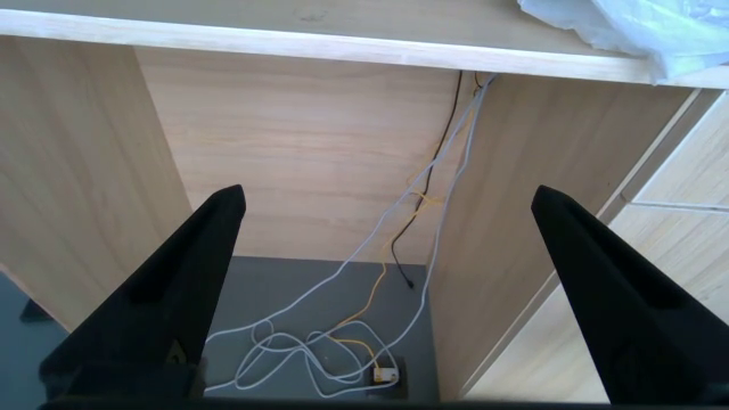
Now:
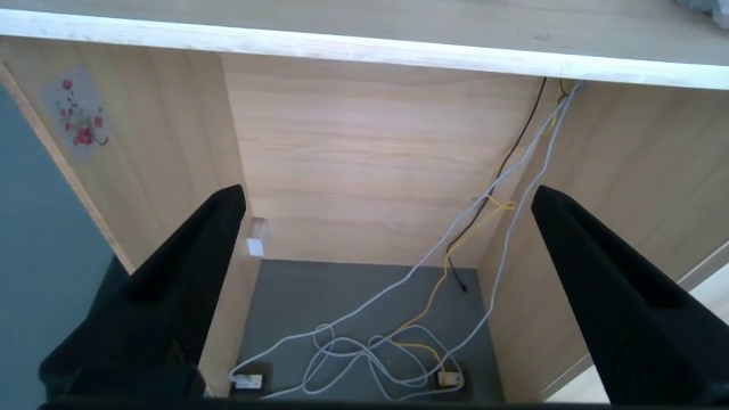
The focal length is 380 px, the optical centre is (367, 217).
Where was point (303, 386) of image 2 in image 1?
[235, 382]
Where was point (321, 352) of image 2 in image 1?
[258, 347]
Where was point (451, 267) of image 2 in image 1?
[396, 263]
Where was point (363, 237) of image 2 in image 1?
[306, 232]
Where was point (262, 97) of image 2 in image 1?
[181, 90]
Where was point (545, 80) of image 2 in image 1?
[461, 73]
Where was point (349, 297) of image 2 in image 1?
[292, 293]
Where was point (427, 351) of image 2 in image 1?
[362, 347]
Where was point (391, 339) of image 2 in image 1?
[329, 335]
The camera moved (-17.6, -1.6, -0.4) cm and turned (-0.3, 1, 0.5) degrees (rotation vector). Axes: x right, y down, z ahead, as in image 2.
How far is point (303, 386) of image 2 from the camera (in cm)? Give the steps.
Match in image 1: (235, 382)
Lens distortion: small
Corrected for the turn = (235, 382) rotated by (0.3, -1, -0.5) degrees = (229, 382)
Parallax in x = 229 - 303 = -74 px
Pixels from centre = 229 - 367 = -138 px
Depth = (focal length * move right - pixels from centre * move ahead) / parallax = (380 * (-17.6) - (-138) * (-0.4)) / (-74) = (-6688 - 55.2) / (-74) = -6743.2 / (-74) = 91.1 cm
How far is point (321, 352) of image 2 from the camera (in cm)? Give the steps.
Match in image 1: (258, 347)
Lens distortion: small
Corrected for the turn = (258, 347) rotated by (0.3, -1, -0.5) degrees = (252, 346)
Parallax in x = 252 - 321 = -69 px
Pixels from centre = 252 - 367 = -115 px
Depth = (focal length * move right - pixels from centre * move ahead) / parallax = (380 * (-17.6) - (-115) * (-0.4)) / (-69) = (-6688 - 46) / (-69) = -6734 / (-69) = 97.6 cm
